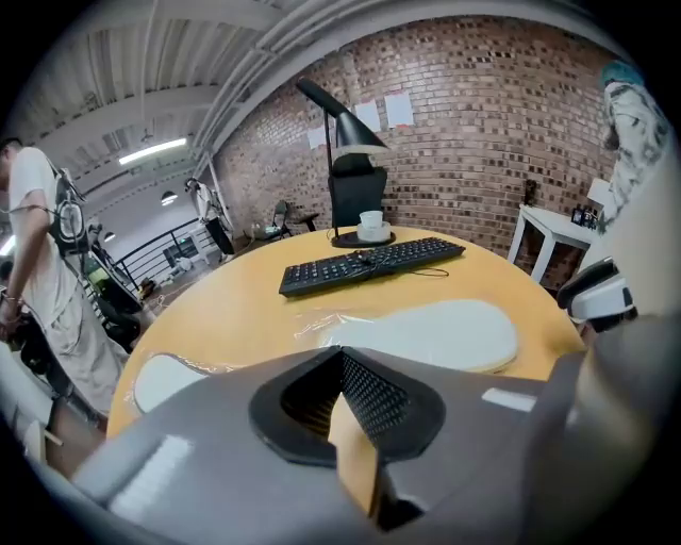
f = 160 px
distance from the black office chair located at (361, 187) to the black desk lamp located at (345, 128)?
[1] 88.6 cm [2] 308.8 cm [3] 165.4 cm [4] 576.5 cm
[1] 88.6 cm
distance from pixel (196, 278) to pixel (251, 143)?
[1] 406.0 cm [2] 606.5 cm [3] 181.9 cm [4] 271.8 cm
[4] 271.8 cm
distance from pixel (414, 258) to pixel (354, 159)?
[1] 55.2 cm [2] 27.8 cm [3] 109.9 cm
[3] 109.9 cm
